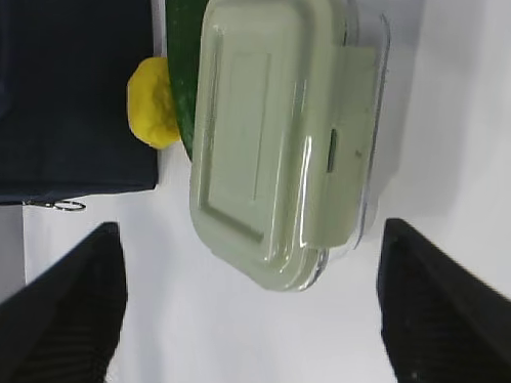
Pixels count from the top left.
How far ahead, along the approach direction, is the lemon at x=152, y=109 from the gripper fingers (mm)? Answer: 252 millimeters
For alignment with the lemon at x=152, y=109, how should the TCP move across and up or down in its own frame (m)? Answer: 0.066 meters to the left; 0.053 meters down
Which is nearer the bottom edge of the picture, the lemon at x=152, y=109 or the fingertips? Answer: the fingertips
